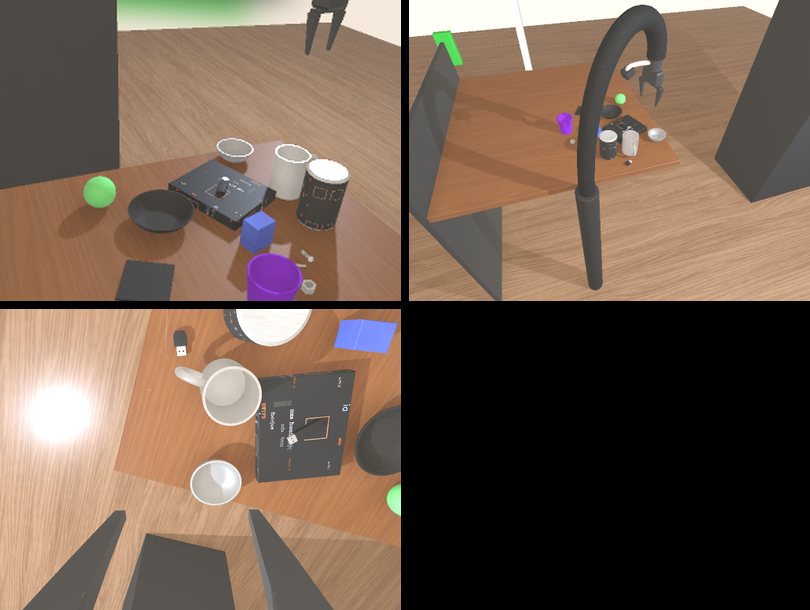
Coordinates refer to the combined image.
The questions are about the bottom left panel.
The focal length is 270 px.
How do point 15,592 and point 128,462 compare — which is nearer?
point 128,462

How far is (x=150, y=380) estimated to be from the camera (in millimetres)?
389

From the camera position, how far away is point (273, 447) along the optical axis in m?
0.418

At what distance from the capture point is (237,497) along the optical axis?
1.577ft

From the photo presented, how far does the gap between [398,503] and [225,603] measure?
1162 millimetres

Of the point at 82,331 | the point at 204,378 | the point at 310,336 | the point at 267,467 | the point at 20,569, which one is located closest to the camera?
the point at 204,378

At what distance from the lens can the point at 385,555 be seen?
1.814 m

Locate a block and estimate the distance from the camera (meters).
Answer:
[365, 335], 0.327 meters

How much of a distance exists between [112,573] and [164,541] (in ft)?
1.507

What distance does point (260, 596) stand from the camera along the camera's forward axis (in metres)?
1.936

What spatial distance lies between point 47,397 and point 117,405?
318 mm

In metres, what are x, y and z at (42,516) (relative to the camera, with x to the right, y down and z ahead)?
(-0.898, 0.325, 1.564)

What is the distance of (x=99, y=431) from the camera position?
4.468 ft

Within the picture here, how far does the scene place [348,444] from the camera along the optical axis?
0.445 m

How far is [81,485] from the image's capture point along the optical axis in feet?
4.877

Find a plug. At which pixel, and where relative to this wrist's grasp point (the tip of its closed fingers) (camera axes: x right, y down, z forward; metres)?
(180, 342), offset (-0.018, -0.184, 0.204)

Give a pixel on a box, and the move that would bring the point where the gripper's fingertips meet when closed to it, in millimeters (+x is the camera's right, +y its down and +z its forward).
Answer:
(293, 412), offset (142, -98, 239)

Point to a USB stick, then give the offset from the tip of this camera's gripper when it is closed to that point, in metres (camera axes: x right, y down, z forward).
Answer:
(306, 431), offset (0.162, -0.072, 0.243)

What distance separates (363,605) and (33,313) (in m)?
2.677

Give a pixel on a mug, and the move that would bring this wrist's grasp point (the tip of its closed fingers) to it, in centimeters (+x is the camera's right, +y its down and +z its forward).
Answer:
(225,390), offset (4.4, -13.0, 23.9)

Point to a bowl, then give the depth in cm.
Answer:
(215, 482), 46.1 cm

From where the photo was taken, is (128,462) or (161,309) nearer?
(161,309)

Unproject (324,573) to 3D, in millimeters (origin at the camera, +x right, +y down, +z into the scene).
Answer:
(841, 777, 1866)
